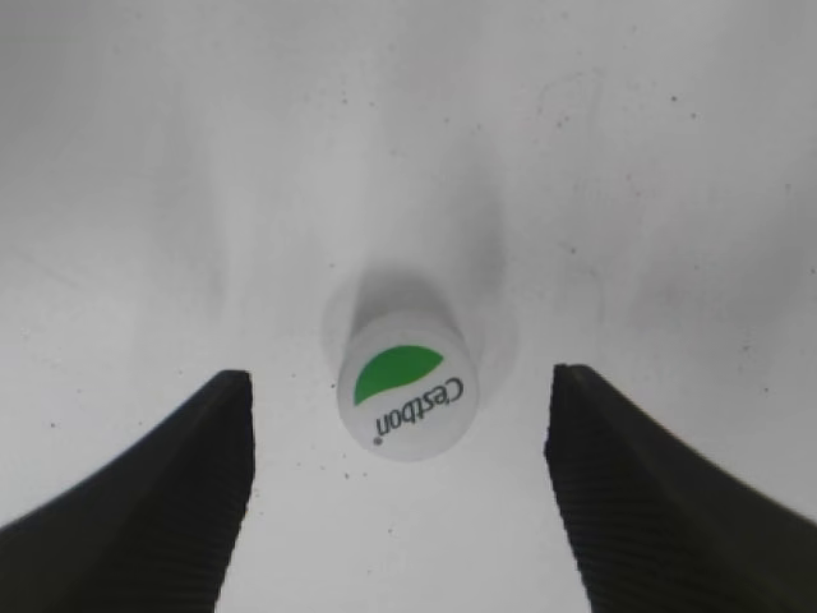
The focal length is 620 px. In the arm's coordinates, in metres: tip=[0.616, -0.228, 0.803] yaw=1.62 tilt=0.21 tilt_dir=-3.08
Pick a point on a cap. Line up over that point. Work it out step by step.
Cap: pixel (406, 395)
Going straight down, the gripper lands at: (404, 395)
Error right in the picture ≈ 0.001 m
Error up in the picture ≈ 0.000 m
Picture right, in the arm's axes = (cos(yaw), sin(yaw)) = (cos(1.62), sin(1.62)) = (-0.049, 0.999)
Picture up, in the arm's axes = (-sin(yaw), cos(yaw)) = (-0.999, -0.049)
Move = error right × picture right + error up × picture up = 0.001 × (-0.049, 0.999) + 0.000 × (-0.999, -0.049) = (0.000, 0.001) m
Goal = tip + move = (0.616, -0.228) + (0.000, 0.001) = (0.616, -0.227) m
Length of the move = √(0.000² + 0.001²) = 0.001 m
Lined up to begin with (within 0.02 m)? 0.001 < 0.02, so yes
